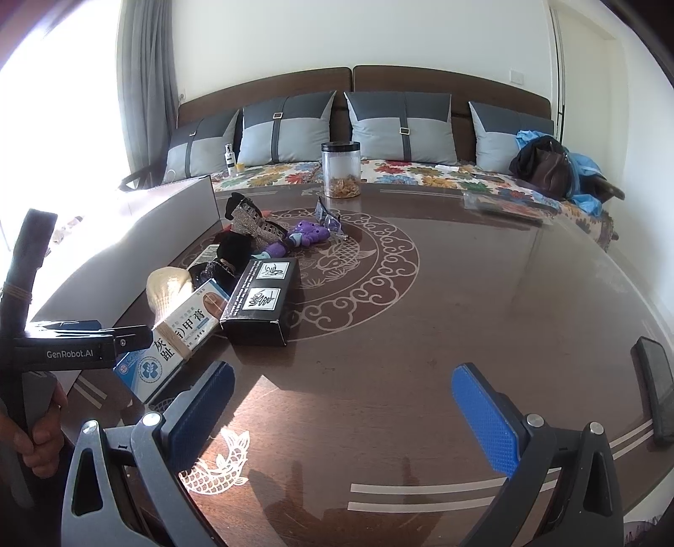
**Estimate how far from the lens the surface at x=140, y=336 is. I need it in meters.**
Around 0.146 m.

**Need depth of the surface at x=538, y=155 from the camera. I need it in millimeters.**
Around 856 mm.

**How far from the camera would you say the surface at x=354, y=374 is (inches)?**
Around 7.9 in.

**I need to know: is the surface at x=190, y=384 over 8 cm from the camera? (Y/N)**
Y.

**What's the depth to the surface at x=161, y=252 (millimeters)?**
Around 337 mm.

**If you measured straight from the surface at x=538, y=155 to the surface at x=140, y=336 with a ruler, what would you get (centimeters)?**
Around 147.1 cm.

